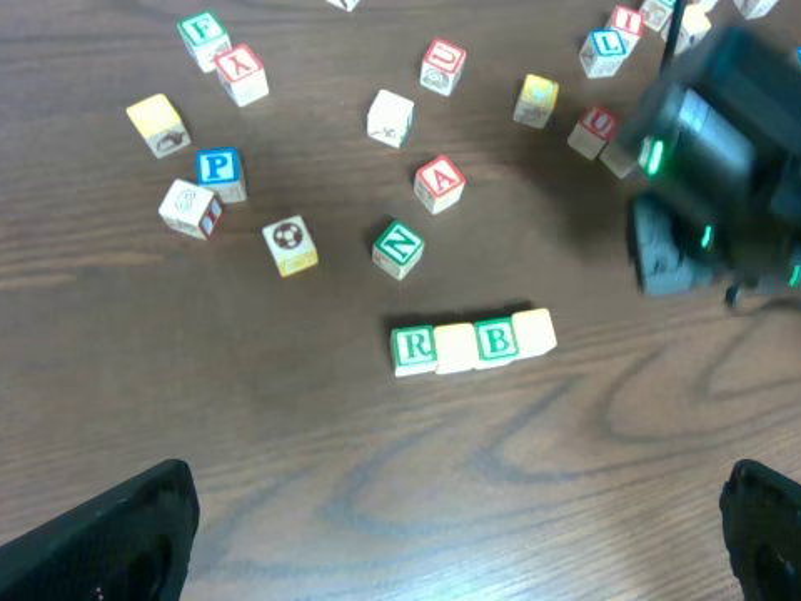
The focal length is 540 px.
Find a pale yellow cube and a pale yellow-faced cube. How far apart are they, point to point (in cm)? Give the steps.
Pale yellow cube: pixel (534, 326), depth ~ 41.1 cm
Pale yellow-faced cube: pixel (456, 336), depth ~ 39.5 cm
Difference across the image ~ 6.0 cm
Depth difference = 41.1 - 39.5 = 1.6 cm
Straight-line distance = sqrt(difference across the image**2 + depth difference**2) = sqrt(6.0**2 + 1.6**2) = 6.2 cm
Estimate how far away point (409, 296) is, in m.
0.435
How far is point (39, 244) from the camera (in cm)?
40.0
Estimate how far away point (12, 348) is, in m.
0.376
